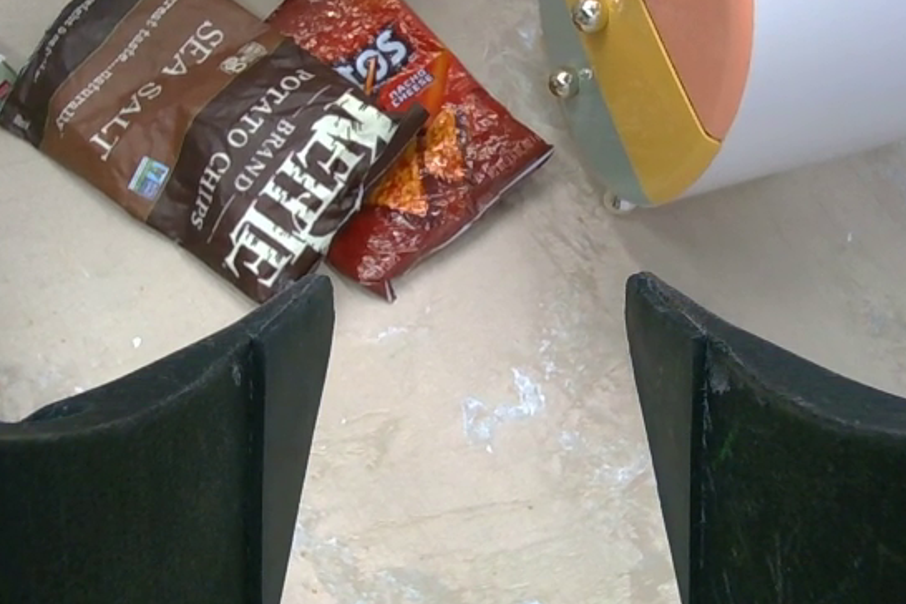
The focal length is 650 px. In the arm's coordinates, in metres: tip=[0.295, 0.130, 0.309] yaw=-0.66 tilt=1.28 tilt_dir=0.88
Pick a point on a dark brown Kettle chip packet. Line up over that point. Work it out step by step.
Dark brown Kettle chip packet: pixel (194, 115)
Going straight down, the gripper lands at: (438, 412)
Offset right in the image ≈ -0.166 m
Offset up in the image ≈ 0.181 m
Image right, in the arm's axes = (cos(yaw), sin(yaw)) = (cos(-0.66), sin(-0.66)) = (0.790, -0.613)
Image up, in the arm's axes = (-sin(yaw), cos(yaw)) = (0.613, 0.790)
Move = offset right × image right + offset up × image up = -0.166 × (0.790, -0.613) + 0.181 × (0.613, 0.790) = (-0.020, 0.245) m
Goal = tip + move = (0.295, 0.130) + (-0.020, 0.245) = (0.275, 0.375) m
Length of the move = √((-0.020)² + 0.245²) = 0.246 m
Lined up before moving (within 0.02 m)? 0.246 ≥ 0.02, so no
